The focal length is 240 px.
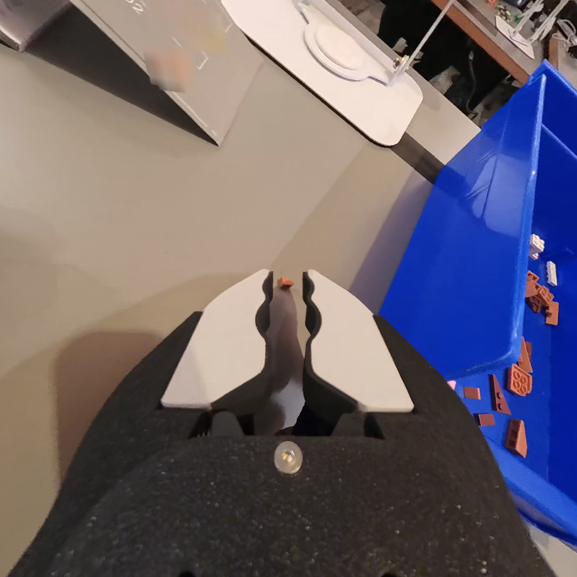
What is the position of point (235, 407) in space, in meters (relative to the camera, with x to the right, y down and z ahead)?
(-0.015, 0.033, 0.068)

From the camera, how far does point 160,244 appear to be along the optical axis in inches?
5.85

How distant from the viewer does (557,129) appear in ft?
0.694

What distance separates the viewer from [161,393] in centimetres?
6.5

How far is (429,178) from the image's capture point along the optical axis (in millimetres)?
272

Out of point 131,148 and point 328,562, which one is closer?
point 328,562

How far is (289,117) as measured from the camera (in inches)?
8.83

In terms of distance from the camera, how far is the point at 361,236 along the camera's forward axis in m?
0.208

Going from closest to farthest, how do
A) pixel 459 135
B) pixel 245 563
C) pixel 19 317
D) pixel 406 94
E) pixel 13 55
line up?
1. pixel 245 563
2. pixel 19 317
3. pixel 13 55
4. pixel 406 94
5. pixel 459 135

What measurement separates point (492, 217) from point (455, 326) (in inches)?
2.79

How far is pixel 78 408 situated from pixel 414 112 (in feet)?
1.368

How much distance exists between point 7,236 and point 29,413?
0.088m

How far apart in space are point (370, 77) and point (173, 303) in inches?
13.40

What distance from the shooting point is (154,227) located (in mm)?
150

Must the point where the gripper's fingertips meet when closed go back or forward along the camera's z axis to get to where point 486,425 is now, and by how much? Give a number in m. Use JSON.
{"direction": "forward", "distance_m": 0.041}

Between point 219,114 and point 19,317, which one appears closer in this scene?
point 19,317

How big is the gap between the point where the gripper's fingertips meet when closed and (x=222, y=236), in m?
0.056

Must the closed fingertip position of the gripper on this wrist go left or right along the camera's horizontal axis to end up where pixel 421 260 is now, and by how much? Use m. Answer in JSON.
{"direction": "right", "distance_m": 0.099}

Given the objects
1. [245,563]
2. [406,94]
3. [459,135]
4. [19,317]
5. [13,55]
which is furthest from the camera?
[459,135]

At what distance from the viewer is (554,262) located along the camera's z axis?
27.9 centimetres

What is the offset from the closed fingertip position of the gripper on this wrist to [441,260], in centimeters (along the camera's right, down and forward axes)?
(9.8, -0.9, 1.0)

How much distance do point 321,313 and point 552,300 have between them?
0.305m

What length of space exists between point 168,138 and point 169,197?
50mm

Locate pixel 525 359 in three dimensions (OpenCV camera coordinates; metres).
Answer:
(0.211, 0.063, 0.216)

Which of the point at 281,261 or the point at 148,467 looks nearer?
the point at 148,467

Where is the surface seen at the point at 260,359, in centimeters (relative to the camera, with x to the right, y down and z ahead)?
(-0.9, 2.2, 7.5)

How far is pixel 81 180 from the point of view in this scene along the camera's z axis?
144 mm
